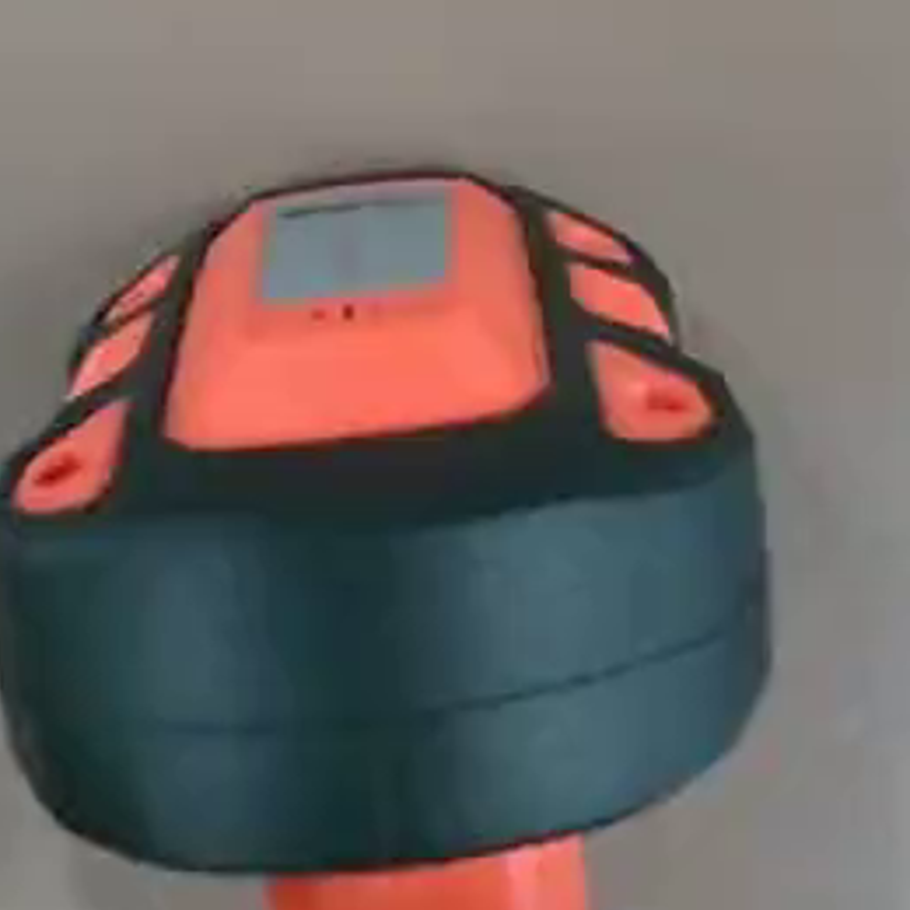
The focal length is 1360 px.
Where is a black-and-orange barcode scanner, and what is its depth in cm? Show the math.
Position in the image: (369, 554)
Endpoints: (205, 870), (765, 559)
Apparent size = √((765 − 205)² + (870 − 559)²) = 641 px
Physical size ≈ 5.1 cm
Distance from the camera = focal length × physical size / apparent size = 1360 × 5.1 / 641 = 10.8 cm
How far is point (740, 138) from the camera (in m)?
0.179
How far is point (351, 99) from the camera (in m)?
0.179
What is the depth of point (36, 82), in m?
0.179
